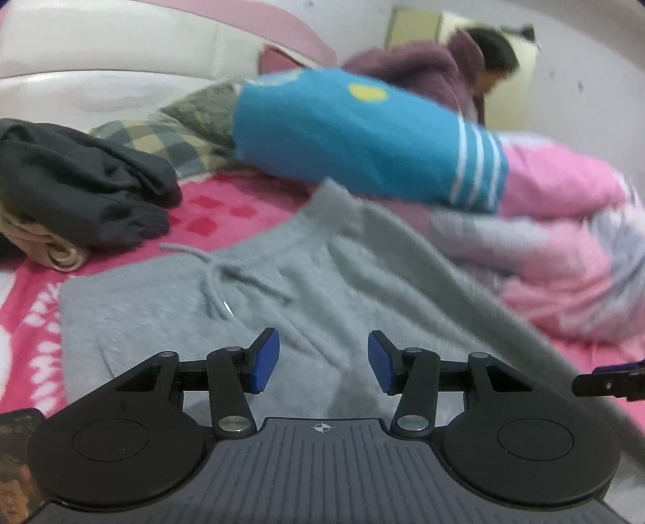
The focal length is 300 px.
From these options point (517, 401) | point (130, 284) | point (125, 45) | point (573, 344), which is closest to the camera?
point (517, 401)

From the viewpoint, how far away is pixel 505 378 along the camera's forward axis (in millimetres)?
80

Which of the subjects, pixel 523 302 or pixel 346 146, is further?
pixel 346 146

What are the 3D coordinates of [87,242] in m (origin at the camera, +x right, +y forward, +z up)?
(-0.214, 0.213, 0.022)

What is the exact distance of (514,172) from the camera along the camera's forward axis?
1.134 feet

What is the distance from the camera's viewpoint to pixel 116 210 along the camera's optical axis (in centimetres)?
24.7

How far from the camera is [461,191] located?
1.201 ft

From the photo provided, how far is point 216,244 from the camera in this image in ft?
1.119

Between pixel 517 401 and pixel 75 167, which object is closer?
pixel 517 401

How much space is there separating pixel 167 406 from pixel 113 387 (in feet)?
0.074

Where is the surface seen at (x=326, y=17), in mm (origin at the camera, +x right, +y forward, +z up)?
(14, 1090, 1194)

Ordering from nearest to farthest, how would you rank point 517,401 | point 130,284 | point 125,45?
point 517,401
point 130,284
point 125,45

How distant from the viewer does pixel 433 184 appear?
37.6cm

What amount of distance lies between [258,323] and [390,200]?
283 millimetres

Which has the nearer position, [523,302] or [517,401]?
[517,401]

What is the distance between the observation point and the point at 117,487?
0.036 m

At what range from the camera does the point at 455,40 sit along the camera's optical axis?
25.30 inches

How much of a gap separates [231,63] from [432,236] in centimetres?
79.8

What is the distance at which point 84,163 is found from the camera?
0.218 m

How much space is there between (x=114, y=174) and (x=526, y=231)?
53.1cm

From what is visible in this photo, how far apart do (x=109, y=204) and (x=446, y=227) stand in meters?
0.400

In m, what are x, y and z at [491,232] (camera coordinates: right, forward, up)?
(0.224, 0.359, 0.046)

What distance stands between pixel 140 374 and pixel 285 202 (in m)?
0.446
